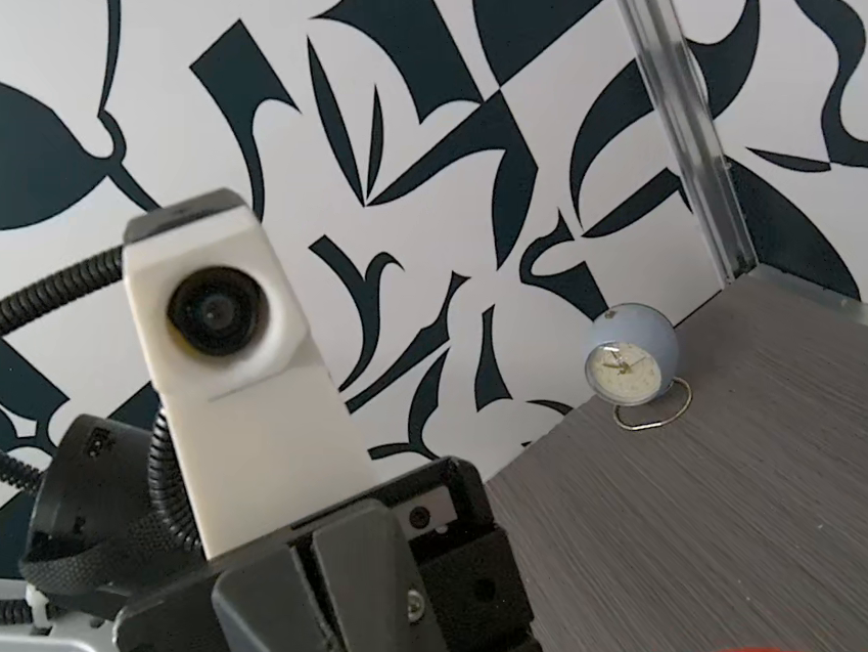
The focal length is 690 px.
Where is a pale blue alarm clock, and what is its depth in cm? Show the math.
Position in the image: (633, 339)
Edge pixels: (587, 379), (678, 354)
Apparent size = sqrt((678 - 587)^2 + (379 - 354)^2) = 94 px
Real size ≈ 8.4 cm
Distance from the camera = focal length * real size / apparent size = 690 * 8.4 / 94 = 61.7 cm
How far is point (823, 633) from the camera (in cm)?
45.3
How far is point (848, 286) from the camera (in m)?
0.645
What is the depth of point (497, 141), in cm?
66.8
